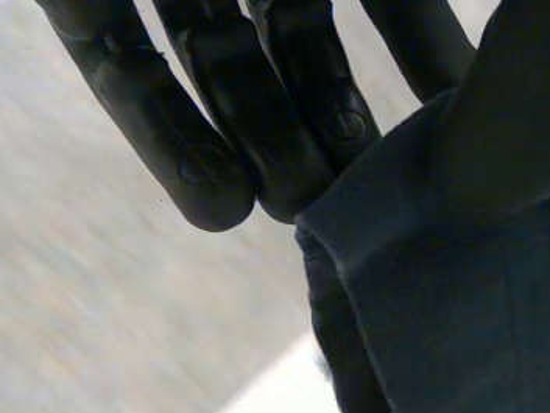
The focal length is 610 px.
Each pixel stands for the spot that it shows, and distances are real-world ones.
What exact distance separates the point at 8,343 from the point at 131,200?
0.163 m

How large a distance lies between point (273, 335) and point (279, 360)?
26mm

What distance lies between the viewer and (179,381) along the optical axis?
59.8 centimetres

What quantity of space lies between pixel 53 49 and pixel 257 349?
1.094ft

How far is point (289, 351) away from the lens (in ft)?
2.029

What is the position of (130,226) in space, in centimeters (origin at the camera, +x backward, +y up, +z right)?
(-58.9, -1.9, -13.1)

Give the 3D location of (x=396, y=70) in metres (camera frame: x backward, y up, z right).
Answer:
(-0.648, 0.145, 0.131)

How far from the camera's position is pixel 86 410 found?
0.580 meters

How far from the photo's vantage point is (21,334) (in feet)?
1.867

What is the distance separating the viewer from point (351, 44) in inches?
25.25

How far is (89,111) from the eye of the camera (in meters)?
0.581

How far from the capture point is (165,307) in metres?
0.596

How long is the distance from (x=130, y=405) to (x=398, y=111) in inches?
15.71

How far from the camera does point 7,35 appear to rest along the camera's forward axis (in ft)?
1.848
